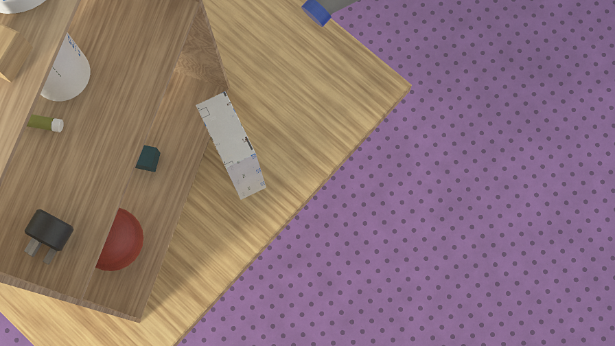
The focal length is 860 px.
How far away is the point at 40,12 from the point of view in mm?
620

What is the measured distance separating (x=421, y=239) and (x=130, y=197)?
0.972 metres

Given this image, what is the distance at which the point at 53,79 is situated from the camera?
2.761 feet

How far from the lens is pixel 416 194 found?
2017 millimetres

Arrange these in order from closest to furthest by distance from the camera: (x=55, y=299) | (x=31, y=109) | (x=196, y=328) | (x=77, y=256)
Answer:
(x=31, y=109)
(x=77, y=256)
(x=55, y=299)
(x=196, y=328)

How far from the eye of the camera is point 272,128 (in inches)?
47.07

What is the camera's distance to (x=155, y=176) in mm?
1177

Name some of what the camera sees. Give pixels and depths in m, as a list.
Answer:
- block [148,158]: 1.154 m
- plug [47,234]: 0.832 m
- box [232,144]: 1.000 m

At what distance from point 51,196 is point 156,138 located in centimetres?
32.2

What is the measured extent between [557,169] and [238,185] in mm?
1152

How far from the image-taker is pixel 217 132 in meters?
1.004

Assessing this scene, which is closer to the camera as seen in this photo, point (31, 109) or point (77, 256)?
point (31, 109)

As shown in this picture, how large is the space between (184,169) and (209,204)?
59 millimetres

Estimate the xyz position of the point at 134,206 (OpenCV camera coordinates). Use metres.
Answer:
(-0.236, 0.046, 1.168)

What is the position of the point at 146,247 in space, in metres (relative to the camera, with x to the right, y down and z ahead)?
(-0.217, 0.100, 1.155)

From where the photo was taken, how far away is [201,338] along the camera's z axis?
1.949 metres

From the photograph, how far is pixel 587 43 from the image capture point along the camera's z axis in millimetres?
2096

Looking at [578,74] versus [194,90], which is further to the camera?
[578,74]
